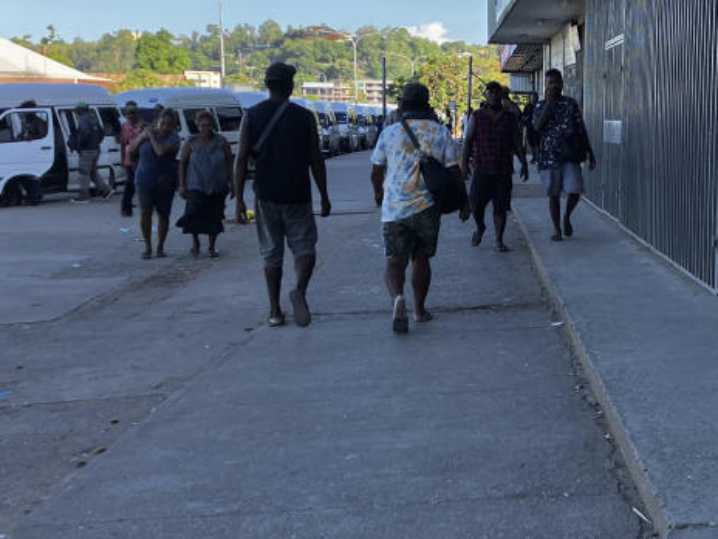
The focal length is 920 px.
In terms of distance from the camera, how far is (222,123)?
22183 millimetres

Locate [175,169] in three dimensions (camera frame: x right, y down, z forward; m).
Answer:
(-1.99, -1.12, 10.55)

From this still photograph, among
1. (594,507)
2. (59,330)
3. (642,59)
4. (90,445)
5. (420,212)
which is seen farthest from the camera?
(642,59)

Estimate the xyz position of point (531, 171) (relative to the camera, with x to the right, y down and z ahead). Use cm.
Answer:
(438, -249, 2291)

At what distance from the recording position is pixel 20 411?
18.0 feet

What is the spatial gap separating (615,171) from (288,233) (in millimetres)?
6058

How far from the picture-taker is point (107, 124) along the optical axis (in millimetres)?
18295

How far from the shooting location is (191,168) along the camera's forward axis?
10082mm

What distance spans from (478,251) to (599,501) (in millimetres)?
6389

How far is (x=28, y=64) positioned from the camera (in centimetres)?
6450

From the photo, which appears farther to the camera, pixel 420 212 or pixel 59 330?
pixel 59 330

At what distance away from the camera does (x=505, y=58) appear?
31.8 m

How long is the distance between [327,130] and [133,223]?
24.8 metres

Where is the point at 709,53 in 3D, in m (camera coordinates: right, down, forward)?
(2.76, -1.71, 6.86)

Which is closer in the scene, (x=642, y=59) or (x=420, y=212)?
(x=420, y=212)

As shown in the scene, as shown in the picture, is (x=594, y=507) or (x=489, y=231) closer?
(x=594, y=507)

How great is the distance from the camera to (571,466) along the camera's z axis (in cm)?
398

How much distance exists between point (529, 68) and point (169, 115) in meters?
25.9

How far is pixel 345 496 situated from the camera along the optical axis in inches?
151

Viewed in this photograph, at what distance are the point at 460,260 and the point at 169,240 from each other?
4.40 m

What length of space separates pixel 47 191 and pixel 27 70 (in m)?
49.9

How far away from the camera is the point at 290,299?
756 centimetres

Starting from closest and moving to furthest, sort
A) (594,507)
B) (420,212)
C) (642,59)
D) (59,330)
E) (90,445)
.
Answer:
(594,507) → (90,445) → (420,212) → (59,330) → (642,59)
